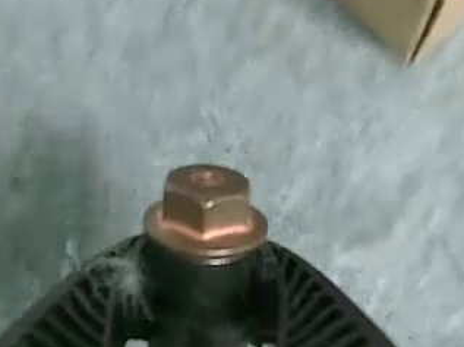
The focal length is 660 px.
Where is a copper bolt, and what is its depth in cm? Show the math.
Position in the image: (207, 218)
Edges: (164, 190), (264, 241)
Apparent size = √((264 - 164)² + (241 - 190)²) = 112 px
Physical size ≈ 1.9 cm
Depth = focal length · physical size / apparent size = 660 · 1.9 / 112 = 11.2 cm
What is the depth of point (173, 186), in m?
0.108
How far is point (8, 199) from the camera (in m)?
0.211
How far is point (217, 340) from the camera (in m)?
0.109
